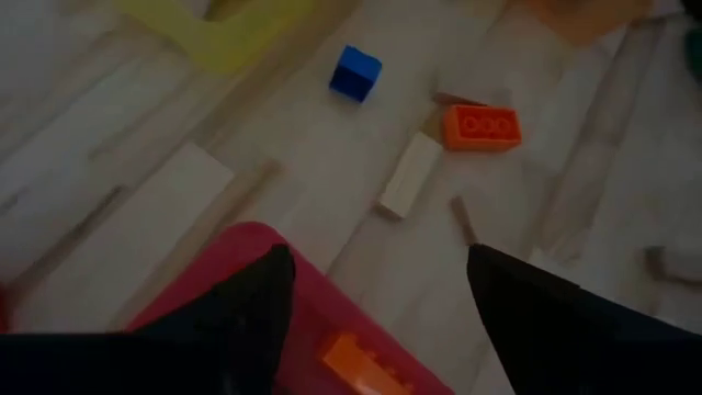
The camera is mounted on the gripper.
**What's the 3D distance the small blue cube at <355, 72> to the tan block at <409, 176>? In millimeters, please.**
88 millimeters

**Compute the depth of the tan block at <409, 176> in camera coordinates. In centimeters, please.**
27.8 centimeters

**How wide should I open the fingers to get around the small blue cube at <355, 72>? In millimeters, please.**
32 millimeters

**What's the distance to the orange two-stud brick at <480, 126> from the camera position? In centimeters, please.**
29.7 centimeters

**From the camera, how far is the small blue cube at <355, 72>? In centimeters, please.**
26.7 centimeters

